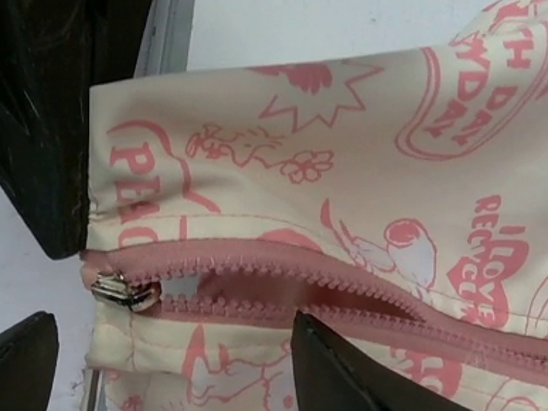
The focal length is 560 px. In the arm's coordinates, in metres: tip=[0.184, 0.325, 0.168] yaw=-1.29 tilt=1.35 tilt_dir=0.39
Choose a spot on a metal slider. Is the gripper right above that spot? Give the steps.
Metal slider: pixel (121, 289)
Spot straight below the gripper: (173, 325)
Gap right in the picture ≈ -0.009 m
Gap up in the picture ≈ 0.007 m
Picture right, in the arm's axes = (cos(yaw), sin(yaw)) = (cos(-1.29), sin(-1.29)) = (0.277, -0.961)
Picture up, in the arm's axes = (-sin(yaw), cos(yaw)) = (0.961, 0.277)
Move = gap right × picture right + gap up × picture up = -0.009 × (0.277, -0.961) + 0.007 × (0.961, 0.277) = (0.004, 0.011) m
New position = tip + move = (0.184, 0.325) + (0.004, 0.011) = (0.188, 0.336) m
Length of the move = √(0.004² + 0.011²) = 0.012 m
Lined up (within 0.02 m)? 0.012 < 0.02, so yes
